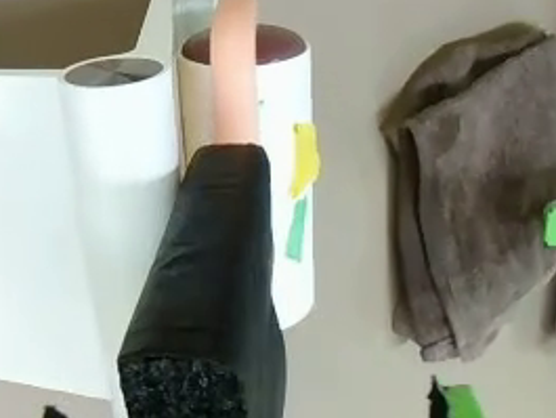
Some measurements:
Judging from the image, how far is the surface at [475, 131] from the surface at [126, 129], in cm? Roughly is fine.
That's roughly 25 cm.
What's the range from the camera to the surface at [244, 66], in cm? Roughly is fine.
It's roughly 17 cm from the lens.
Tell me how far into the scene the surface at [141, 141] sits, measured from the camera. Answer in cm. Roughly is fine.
Somewhere near 16 cm.
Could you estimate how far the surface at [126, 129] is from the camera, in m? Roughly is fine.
Maybe 0.16 m.
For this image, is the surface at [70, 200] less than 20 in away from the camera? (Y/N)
Y
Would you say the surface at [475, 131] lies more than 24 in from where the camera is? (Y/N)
N
